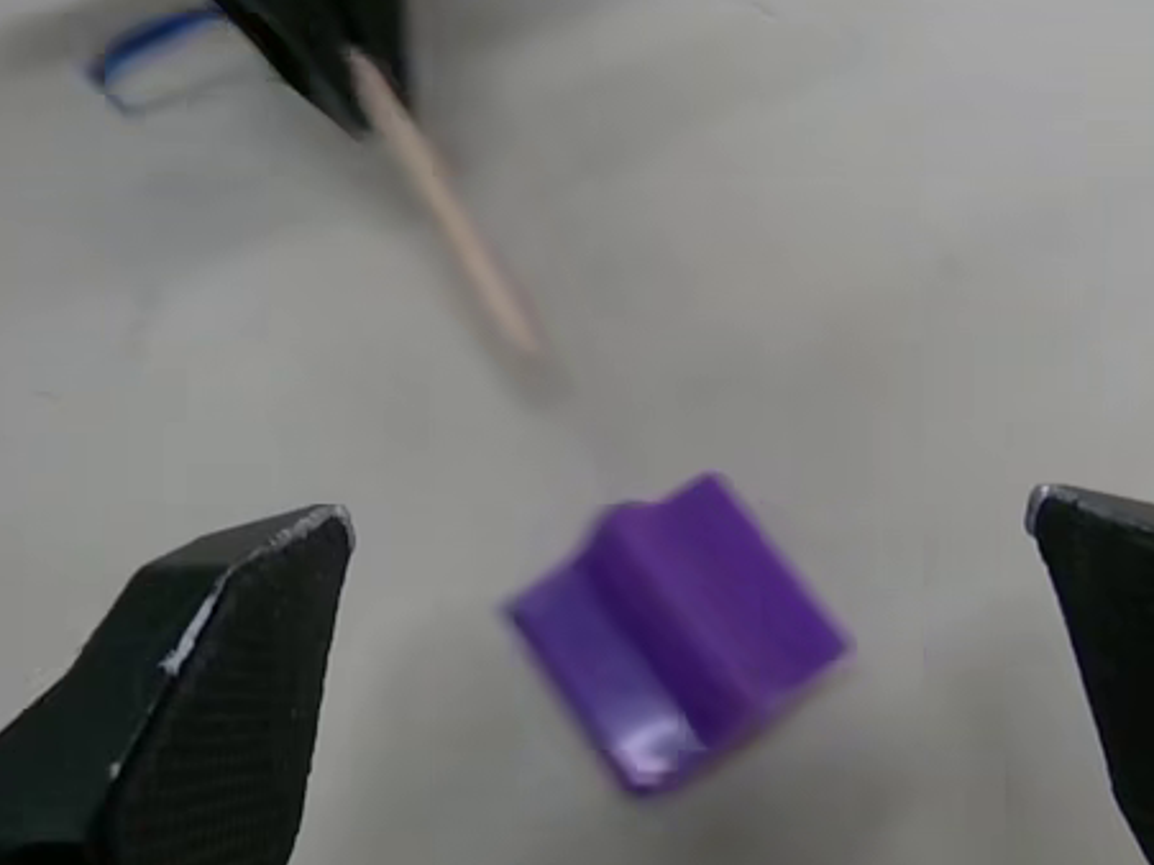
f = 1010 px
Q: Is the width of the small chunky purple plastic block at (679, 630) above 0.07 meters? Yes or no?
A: no
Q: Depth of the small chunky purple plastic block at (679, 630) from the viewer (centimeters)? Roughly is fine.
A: 12 centimeters
